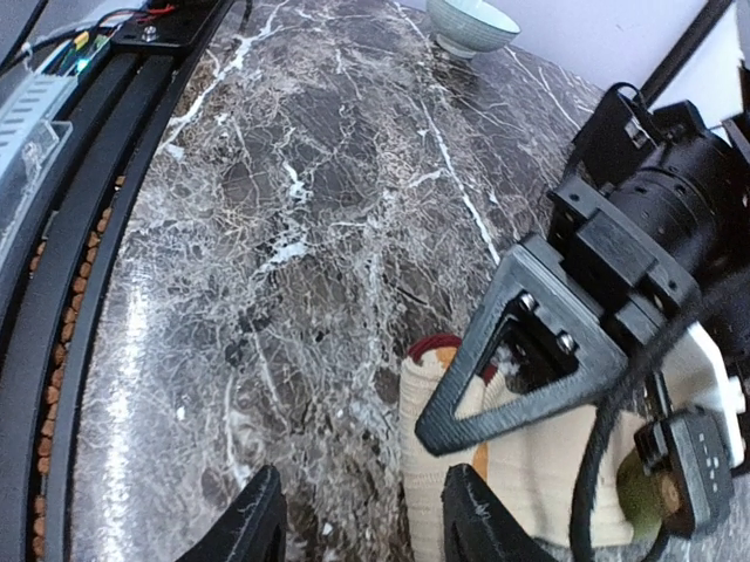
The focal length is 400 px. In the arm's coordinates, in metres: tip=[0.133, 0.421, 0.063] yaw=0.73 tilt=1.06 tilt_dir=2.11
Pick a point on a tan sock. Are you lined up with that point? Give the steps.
Tan sock: pixel (530, 465)
Where the gripper would land if it went straight down: (319, 494)
Offset right in the picture ≈ 0.101 m
Offset up in the picture ≈ 0.010 m
Picture right, in the arm's axes = (cos(yaw), sin(yaw)) = (cos(0.73), sin(0.73)) = (0.745, 0.667)
Picture up, in the arm's axes = (-sin(yaw), cos(yaw)) = (-0.667, 0.745)
Move = offset right * picture right + offset up * picture up = 0.101 * (0.745, 0.667) + 0.010 * (-0.667, 0.745) = (0.069, 0.075) m
Target = tip + move = (0.133, 0.421) + (0.069, 0.075) = (0.202, 0.496) m
Distance to move = sqrt(0.069^2 + 0.075^2) = 0.102 m
Lined up (within 0.02 m)? 0.102 >= 0.02, so no
